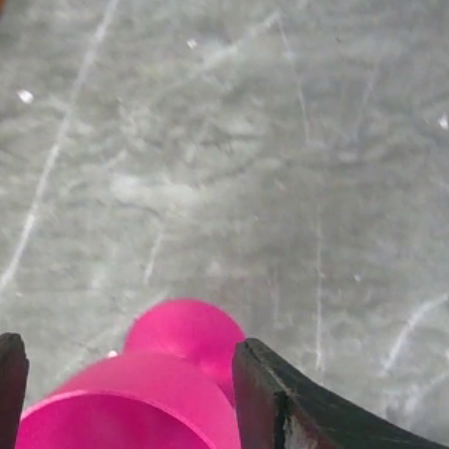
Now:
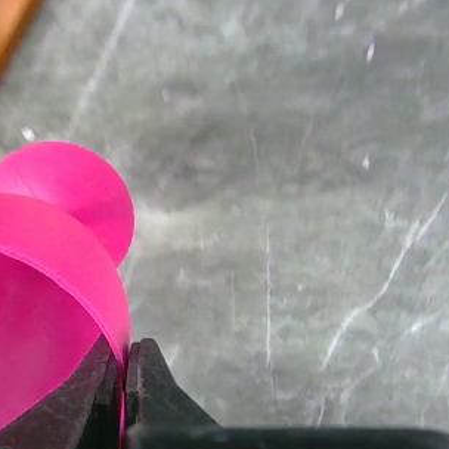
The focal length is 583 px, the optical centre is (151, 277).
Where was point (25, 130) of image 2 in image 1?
[22, 92]
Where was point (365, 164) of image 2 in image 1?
[443, 125]
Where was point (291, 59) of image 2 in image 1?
out of view
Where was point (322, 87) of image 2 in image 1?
[390, 28]
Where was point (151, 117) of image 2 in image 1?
[174, 71]
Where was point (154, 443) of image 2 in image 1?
on the gripper
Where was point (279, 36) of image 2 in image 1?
out of view
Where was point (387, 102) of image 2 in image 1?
out of view
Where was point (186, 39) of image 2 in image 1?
out of view
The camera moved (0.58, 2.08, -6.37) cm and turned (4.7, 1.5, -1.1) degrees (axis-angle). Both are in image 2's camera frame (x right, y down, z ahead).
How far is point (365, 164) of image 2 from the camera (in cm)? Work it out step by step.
Same point in image 1: (443, 125)
Lens distortion: small
Corrected for the turn = (443, 125) rotated by (-4.7, -1.5, 1.1) degrees = (422, 182)
Disparity in x = 422 − 365 = 57 px
Pixels from centre = 422 − 151 = 271 px
Depth = (focal length × move right − pixels from centre × move ahead) ÷ disparity = (583 × 0.58 − 271 × (-6.37)) ÷ 57 = (338.14 − (-1726.27)) ÷ 57 = 2064.41 ÷ 57 = 36.2 cm
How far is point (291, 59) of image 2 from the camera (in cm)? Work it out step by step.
Same point in image 1: out of view, so can't triangulate
Depth ≈ 36.4 cm
